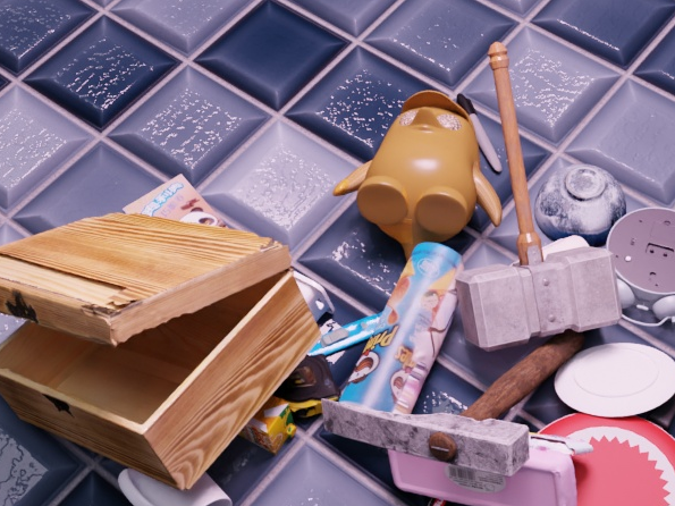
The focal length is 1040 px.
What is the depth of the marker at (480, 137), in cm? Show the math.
Edge pixels: (460, 93), (499, 173)
Real span parallel to the image plane ~ 11.6 cm
Span in pixels = sqrt((499 - 460)**2 + (173 - 93)**2) = 89 px
Depth = focal length * real span / span in pixels = 1040 * 11.6 / 89 = 135.6 cm
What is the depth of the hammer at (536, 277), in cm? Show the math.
Edge pixels: (492, 44), (550, 336)
Real span parallel to the image plane ~ 32.3 cm
Span in pixels = sqrt((550 - 492)**2 + (336 - 44)**2) = 298 px
Depth = focal length * real span / span in pixels = 1040 * 32.3 / 298 = 112.7 cm
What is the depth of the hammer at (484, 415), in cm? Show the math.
Edge pixels: (324, 419), (582, 344)
Real span parallel to the image plane ~ 28.3 cm
Span in pixels = sqrt((582 - 324)**2 + (419 - 344)**2) = 269 px
Depth = focal length * real span / span in pixels = 1040 * 28.3 / 269 = 109.4 cm
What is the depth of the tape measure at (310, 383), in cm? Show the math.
Edge pixels: (330, 365), (288, 409)
Real span parallel to the image plane ~ 6.8 cm
Span in pixels = sqrt((330 - 288)**2 + (409 - 365)**2) = 61 px
Depth = focal length * real span / span in pixels = 1040 * 6.8 / 61 = 115.9 cm
